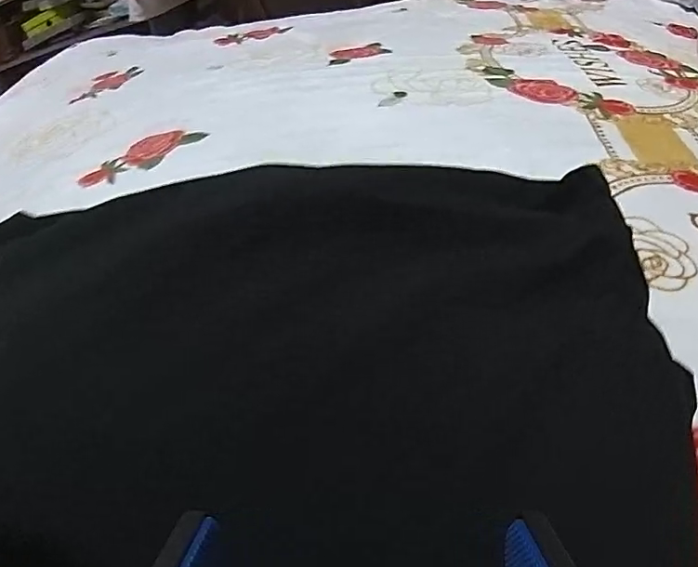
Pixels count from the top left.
Input: Estimate depth: point [68, 70]. Use centimeters.
Output: The depth is 112.7 centimeters.
Input: Is point [405, 143] nearer the camera than point [534, 476] is? Write 1 for yes and 0 for no.
Output: 0
Input: I'd like to know which is nearer the camera: point [190, 489] or point [62, 284].
Output: Going with point [190, 489].
Input: Give me the depth of point [437, 249]. Use centimeters.
Output: Close to 28.0 centimeters.
